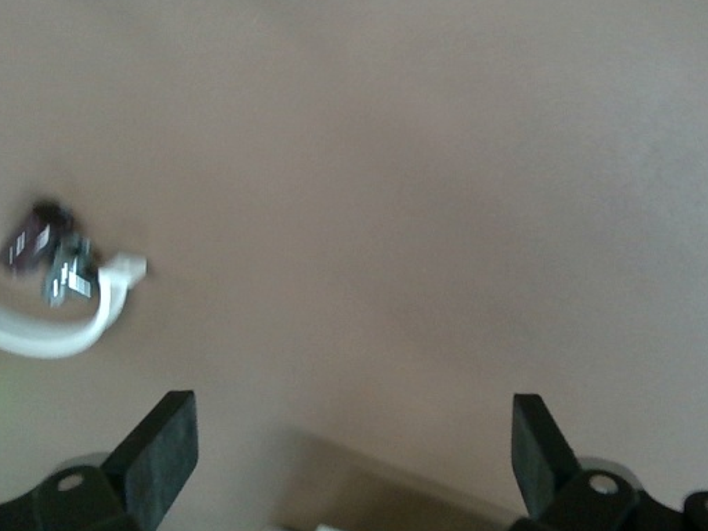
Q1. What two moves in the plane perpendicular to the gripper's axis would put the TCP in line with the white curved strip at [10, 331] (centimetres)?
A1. 30.5cm left, 5.5cm down

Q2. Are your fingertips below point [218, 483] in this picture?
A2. no

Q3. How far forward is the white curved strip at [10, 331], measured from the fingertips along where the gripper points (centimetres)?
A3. approx. 27.5cm

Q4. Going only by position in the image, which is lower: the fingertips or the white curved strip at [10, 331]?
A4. the fingertips

